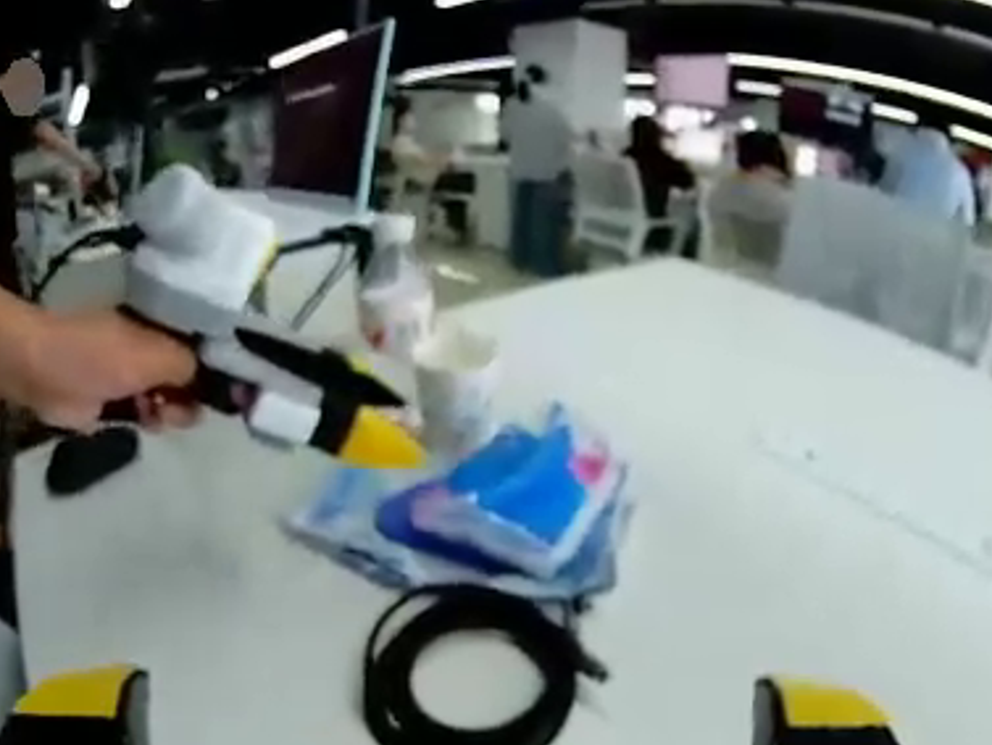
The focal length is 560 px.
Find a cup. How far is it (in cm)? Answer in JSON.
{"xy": [448, 401], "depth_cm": 41.4}
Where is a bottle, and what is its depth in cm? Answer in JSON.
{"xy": [396, 293], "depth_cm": 44.2}
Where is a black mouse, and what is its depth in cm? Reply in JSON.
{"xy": [85, 459], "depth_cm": 42.2}
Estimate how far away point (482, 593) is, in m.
0.30
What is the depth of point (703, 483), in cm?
40.2
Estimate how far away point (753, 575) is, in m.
0.31
